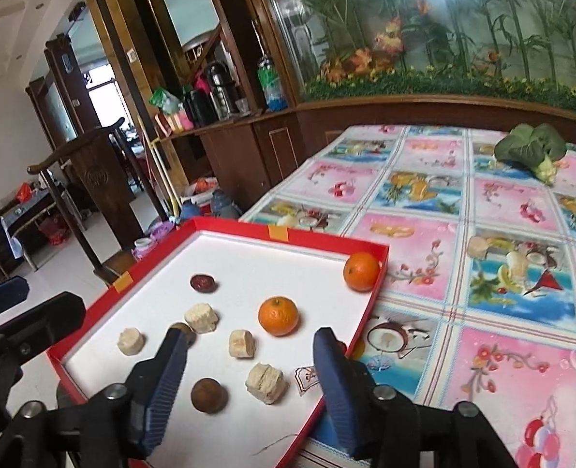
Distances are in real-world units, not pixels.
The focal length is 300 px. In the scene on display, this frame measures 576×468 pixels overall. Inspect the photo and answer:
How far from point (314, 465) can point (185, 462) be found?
0.086m

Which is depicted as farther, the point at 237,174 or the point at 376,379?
the point at 237,174

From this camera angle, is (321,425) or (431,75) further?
(431,75)

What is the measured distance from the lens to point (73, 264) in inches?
91.31

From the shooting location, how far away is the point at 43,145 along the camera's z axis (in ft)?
11.024

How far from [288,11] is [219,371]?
1592mm

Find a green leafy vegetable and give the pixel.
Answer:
[531,148]

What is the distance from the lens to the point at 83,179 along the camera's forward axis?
36.68 inches

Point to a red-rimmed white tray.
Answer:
(324, 285)

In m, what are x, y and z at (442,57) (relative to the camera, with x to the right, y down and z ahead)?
(0.709, -0.786, 1.020)

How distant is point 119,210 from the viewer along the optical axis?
1030 mm

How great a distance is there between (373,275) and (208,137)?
5.319ft

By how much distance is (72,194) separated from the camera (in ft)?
10.187

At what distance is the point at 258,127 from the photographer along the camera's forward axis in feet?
4.846

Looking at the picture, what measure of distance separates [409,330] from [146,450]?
210 mm

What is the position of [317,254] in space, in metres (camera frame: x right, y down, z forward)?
(0.030, 0.021, 0.310)

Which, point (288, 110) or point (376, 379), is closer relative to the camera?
point (376, 379)

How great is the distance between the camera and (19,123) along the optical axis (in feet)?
9.635

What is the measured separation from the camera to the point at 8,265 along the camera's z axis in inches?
96.01
